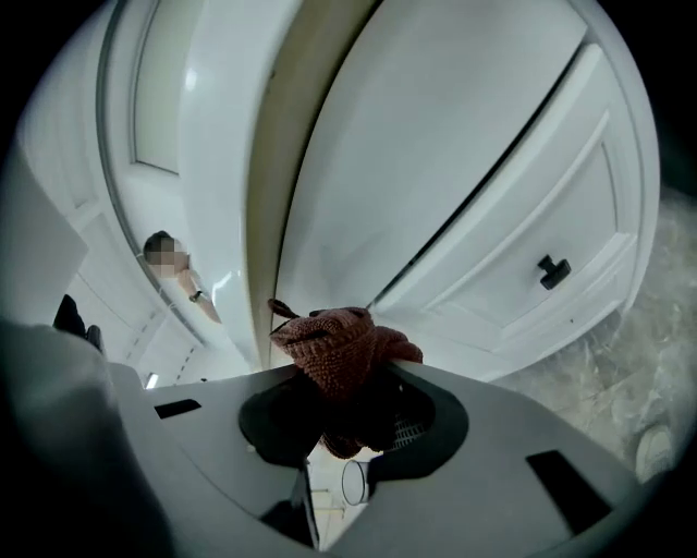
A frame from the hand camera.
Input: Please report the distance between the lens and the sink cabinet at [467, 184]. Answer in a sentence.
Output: The sink cabinet at [467, 184] is at a depth of 70 mm.
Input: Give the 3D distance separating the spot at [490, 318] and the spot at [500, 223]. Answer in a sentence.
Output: The vector from the spot at [490, 318] to the spot at [500, 223] has a length of 116 mm.
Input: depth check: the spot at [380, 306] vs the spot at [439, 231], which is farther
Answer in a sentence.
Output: Between the spot at [439, 231] and the spot at [380, 306], the one that lies farther from the camera is the spot at [380, 306].
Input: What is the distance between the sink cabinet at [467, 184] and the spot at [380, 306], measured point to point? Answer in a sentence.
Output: The Euclidean distance from the sink cabinet at [467, 184] to the spot at [380, 306] measures 116 mm.
